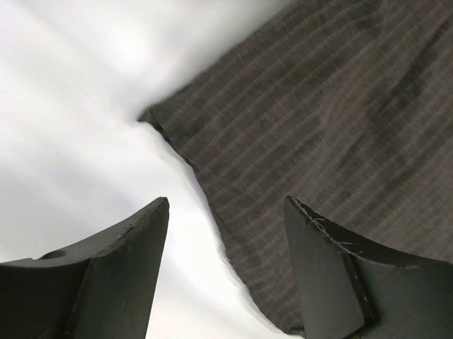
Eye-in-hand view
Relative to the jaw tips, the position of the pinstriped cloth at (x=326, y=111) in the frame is higher.
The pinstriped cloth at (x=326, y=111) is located 12.9 centimeters from the end effector's fingertips.
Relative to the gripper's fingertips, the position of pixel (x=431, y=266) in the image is lower.
